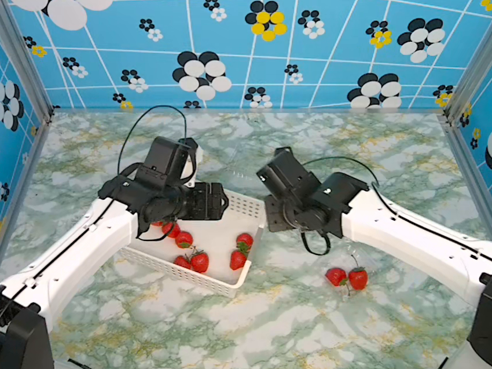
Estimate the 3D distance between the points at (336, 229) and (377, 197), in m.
0.070
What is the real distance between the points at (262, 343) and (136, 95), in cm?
74.1
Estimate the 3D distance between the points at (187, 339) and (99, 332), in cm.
17.7
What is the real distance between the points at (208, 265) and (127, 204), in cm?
40.6
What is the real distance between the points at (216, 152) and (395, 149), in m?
0.482
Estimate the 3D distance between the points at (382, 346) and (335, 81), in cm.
68.1
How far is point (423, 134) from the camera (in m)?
1.176
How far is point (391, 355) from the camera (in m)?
0.818
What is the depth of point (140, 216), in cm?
58.0
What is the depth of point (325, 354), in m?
0.822
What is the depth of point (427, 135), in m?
1.173
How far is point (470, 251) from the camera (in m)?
0.477
